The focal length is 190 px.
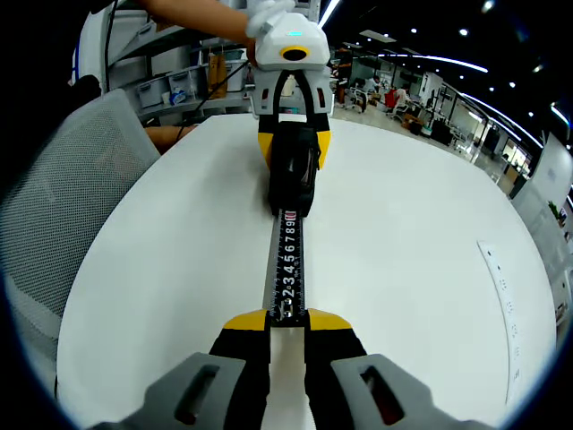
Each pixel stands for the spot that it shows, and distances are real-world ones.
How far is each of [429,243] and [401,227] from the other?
45 millimetres

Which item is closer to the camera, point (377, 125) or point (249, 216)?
point (249, 216)

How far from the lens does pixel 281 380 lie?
0.095m

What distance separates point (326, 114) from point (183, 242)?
213mm

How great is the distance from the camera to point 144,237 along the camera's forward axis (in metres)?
0.167

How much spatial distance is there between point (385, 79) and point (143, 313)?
6346mm

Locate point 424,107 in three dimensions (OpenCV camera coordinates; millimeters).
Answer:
(3407, -2897, 3220)

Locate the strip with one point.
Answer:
(506, 300)

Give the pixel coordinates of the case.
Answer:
(295, 175)

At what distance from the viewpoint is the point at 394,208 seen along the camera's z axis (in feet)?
0.747

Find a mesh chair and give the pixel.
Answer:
[81,179]

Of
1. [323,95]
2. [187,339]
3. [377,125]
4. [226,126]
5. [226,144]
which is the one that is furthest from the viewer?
[377,125]

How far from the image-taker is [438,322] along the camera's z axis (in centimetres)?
12.0

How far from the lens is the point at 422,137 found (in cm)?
319.9

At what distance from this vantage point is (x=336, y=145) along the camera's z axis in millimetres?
347

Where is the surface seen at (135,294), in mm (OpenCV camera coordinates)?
(-144, 68, 122)

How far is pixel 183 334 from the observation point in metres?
0.109

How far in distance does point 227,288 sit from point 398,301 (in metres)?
0.150

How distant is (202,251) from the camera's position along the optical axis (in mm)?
165

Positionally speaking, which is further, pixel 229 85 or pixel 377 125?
pixel 377 125
